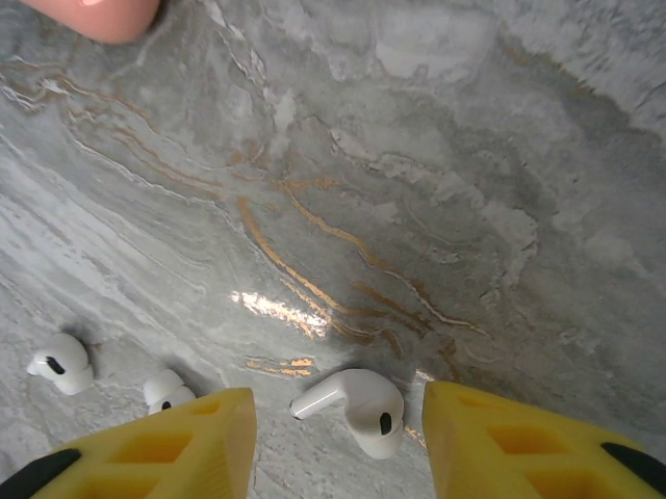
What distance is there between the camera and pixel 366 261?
0.334 ft

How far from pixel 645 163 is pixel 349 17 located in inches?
2.67

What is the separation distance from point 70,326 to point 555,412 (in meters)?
0.16

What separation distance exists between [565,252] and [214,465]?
7.9 cm

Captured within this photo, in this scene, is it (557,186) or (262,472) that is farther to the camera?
(262,472)

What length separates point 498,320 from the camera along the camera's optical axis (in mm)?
93

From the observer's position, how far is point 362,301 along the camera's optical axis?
10.5 cm

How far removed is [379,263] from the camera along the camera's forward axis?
0.331ft

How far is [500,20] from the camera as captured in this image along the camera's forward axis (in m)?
0.08

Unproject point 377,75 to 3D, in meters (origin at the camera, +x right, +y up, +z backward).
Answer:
(0.009, 0.039, -0.091)

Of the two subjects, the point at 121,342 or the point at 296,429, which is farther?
the point at 121,342

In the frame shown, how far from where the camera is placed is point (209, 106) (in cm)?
10.9

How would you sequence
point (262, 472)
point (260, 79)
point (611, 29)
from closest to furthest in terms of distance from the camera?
point (611, 29)
point (260, 79)
point (262, 472)

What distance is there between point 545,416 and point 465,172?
5.1 cm

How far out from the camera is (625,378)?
0.280ft

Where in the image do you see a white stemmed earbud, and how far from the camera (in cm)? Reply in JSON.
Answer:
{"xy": [352, 405], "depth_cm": 10.3}

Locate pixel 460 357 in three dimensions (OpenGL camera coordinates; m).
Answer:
(0.030, -0.026, -0.098)

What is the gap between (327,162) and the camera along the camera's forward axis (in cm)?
10.0

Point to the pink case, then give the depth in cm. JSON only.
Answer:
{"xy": [98, 17], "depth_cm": 9.8}
